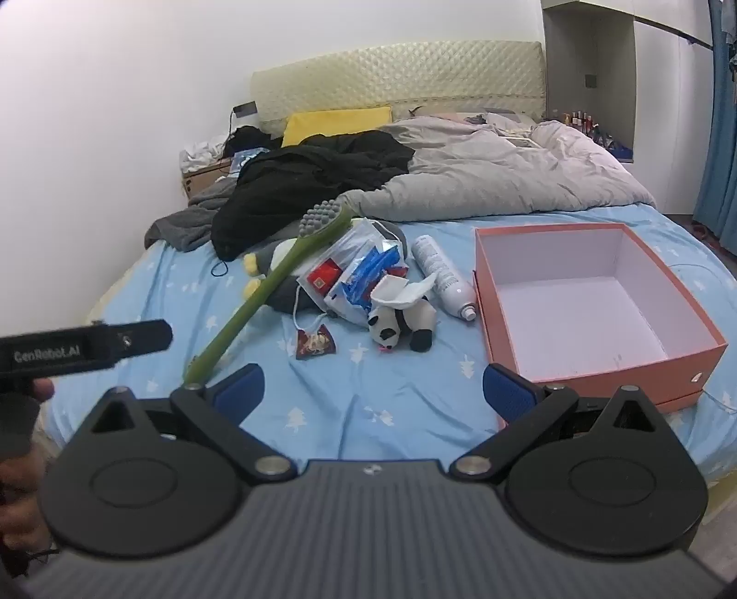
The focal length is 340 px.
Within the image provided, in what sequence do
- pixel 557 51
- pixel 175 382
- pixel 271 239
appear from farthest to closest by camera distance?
pixel 557 51, pixel 271 239, pixel 175 382

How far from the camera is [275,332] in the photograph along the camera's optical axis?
1.974 ft

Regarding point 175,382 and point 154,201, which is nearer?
point 175,382

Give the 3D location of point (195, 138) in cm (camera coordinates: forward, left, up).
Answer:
(190.3, 120.2, 98.0)

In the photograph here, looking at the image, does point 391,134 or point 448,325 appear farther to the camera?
point 391,134

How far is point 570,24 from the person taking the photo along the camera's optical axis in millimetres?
1403

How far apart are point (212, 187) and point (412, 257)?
3.332ft

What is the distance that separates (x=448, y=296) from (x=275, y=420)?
13.34 inches

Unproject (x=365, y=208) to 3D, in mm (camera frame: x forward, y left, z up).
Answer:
(846, 25, 192)

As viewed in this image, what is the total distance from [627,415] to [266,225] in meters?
0.863

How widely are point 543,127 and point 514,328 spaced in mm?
1180

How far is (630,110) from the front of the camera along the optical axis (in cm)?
137.2

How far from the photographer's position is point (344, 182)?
2.891ft

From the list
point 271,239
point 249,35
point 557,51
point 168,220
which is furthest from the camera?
point 249,35

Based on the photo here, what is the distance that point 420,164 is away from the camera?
41.97 inches

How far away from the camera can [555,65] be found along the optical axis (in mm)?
1607

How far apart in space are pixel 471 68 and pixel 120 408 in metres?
2.212

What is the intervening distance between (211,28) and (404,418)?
256.2 centimetres

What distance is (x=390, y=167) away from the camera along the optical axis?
1.014 meters

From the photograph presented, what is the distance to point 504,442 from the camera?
63mm

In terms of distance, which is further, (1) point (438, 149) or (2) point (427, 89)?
(2) point (427, 89)

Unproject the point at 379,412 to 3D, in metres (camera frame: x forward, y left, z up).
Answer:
(0.435, -0.006, -0.169)

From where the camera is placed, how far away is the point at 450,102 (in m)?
1.837
